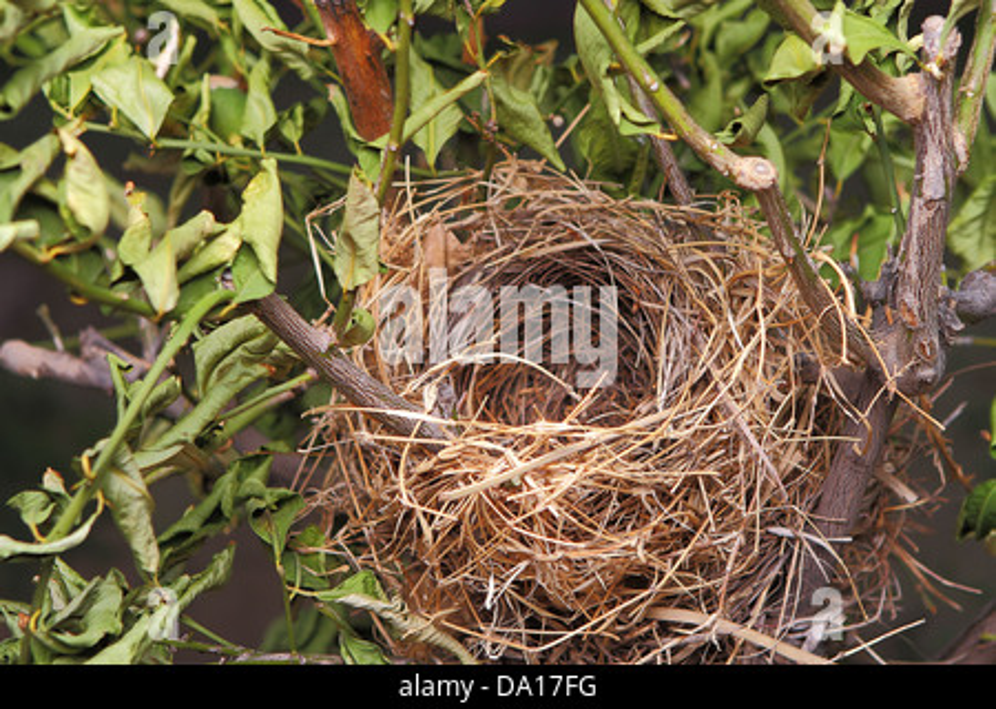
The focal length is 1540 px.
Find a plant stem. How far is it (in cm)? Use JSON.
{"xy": [136, 410], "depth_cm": 32.9}
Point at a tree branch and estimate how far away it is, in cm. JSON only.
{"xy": [924, 229], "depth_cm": 35.5}
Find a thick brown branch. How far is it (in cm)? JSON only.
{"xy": [848, 479], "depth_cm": 39.6}
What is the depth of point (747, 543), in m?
0.405
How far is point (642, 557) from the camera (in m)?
0.387
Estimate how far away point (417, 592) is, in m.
0.414
